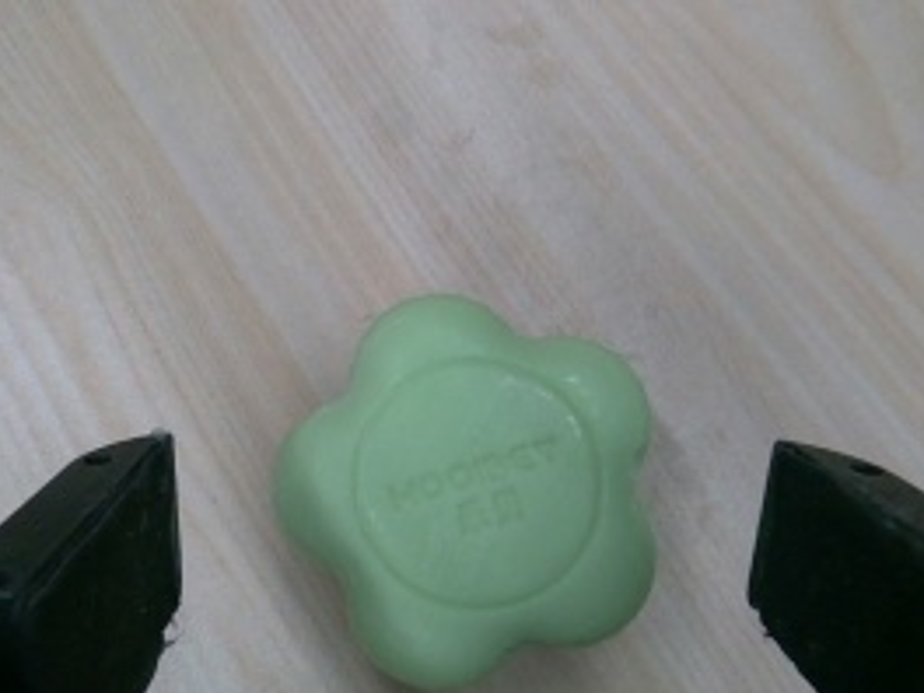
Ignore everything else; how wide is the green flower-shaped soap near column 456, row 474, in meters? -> 0.061
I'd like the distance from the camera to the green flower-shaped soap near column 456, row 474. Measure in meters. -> 0.119
